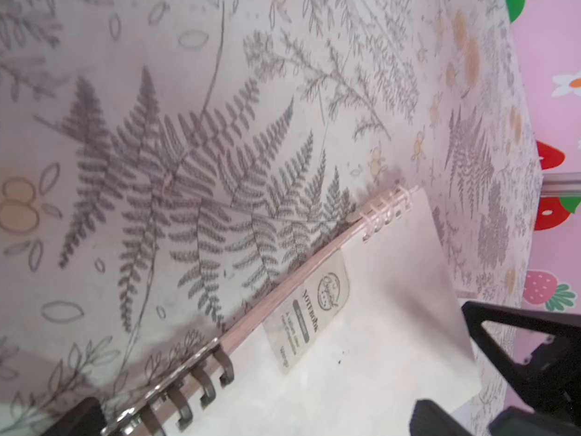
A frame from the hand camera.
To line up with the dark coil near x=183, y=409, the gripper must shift left.
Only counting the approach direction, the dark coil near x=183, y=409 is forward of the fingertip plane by 11 millimetres.
